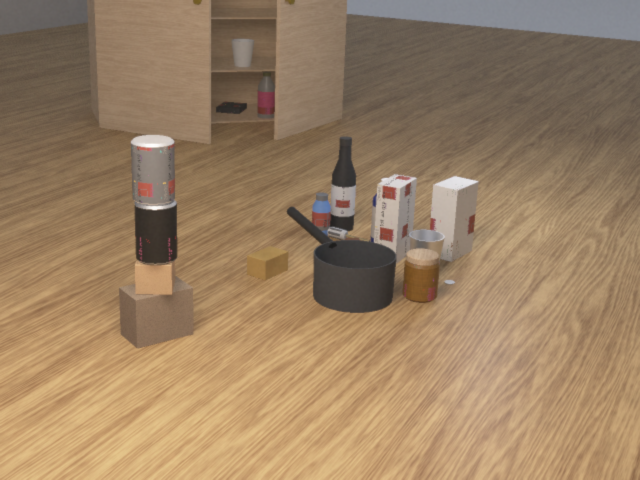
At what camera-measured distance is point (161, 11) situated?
307.2 centimetres

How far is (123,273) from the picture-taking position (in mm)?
2065

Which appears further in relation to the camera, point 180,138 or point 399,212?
point 180,138

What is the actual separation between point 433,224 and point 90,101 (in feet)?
6.447

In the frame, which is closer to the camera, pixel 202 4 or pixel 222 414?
pixel 222 414

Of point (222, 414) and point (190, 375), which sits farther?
point (190, 375)

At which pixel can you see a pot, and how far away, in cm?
(349, 282), 189.0 cm

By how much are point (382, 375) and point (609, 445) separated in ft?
1.296

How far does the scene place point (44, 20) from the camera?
5.569m

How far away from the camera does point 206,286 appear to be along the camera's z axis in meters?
2.013

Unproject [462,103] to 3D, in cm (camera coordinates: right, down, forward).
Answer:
(58.7, -56.2, 395.4)

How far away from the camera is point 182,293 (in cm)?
175.0

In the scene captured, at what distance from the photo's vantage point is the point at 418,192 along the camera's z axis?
2721 mm

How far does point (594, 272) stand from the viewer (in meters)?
2.175

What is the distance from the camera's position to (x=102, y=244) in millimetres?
2228

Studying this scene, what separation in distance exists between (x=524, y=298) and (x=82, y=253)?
983 mm

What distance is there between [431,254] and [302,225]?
0.988 feet

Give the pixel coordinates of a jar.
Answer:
(421,275)

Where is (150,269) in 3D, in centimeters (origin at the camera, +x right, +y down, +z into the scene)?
(-30.1, 5.2, 170.4)
